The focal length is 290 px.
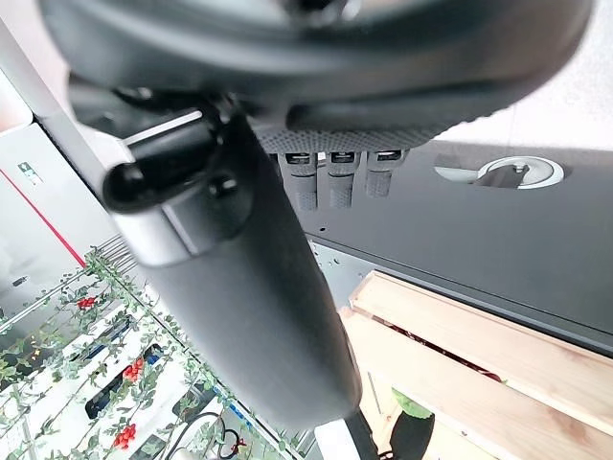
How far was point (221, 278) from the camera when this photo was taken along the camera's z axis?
6.2 centimetres

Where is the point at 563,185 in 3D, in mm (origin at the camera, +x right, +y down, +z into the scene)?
(412, -83, 458)

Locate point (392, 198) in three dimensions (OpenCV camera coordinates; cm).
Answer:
(17.1, -7.7, 56.6)

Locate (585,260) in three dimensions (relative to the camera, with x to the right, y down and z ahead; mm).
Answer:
(350, 28, 357)

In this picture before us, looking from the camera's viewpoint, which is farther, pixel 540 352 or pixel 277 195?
pixel 540 352

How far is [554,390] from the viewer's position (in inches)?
11.06

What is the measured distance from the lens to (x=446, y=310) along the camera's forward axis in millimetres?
377

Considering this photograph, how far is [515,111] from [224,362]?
0.685 meters

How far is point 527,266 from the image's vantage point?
1.233 ft

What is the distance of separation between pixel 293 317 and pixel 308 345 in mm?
13

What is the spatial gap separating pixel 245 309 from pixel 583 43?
65.4cm

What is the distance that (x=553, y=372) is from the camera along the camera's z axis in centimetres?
29.2

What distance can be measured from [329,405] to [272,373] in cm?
3.2

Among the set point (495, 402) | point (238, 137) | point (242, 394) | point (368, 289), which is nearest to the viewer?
point (238, 137)

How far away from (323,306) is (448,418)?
301 mm

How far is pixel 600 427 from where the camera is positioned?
0.249 metres

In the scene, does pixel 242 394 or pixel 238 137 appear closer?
pixel 238 137

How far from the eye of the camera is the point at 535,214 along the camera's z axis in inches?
17.07

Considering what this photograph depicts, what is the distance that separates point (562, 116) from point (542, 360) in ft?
1.460

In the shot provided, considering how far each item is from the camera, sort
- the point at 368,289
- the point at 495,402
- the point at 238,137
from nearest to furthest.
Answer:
1. the point at 238,137
2. the point at 495,402
3. the point at 368,289

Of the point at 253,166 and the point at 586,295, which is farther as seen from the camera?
the point at 586,295

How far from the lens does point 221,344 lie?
0.239ft

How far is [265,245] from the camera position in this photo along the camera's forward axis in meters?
0.065
